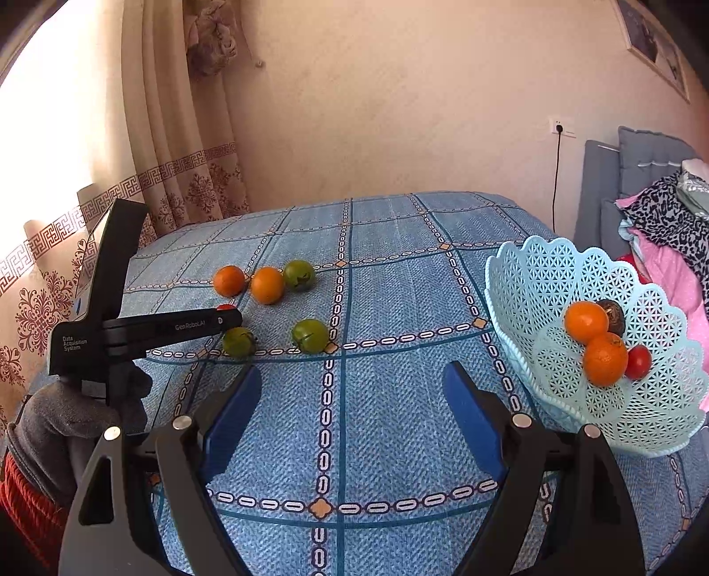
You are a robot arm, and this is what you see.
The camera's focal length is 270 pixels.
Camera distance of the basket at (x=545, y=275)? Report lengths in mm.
About 202 millimetres.
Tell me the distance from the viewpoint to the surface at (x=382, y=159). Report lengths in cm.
Roughly 104.0 centimetres from the viewpoint.
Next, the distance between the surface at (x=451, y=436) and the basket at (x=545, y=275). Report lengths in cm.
Best guess: 16.6 centimetres.
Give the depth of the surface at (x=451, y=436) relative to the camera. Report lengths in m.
0.140 metres from the camera.
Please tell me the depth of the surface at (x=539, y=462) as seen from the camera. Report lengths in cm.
Roughly 5.0 centimetres.
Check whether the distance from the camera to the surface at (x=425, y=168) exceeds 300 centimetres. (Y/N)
N.
